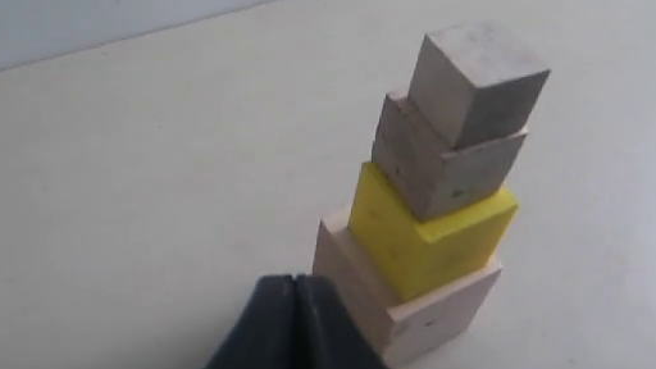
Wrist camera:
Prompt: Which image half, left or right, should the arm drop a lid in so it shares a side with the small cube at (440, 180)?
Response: Right

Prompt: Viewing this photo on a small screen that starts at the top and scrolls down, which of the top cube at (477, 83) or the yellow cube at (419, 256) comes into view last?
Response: The yellow cube

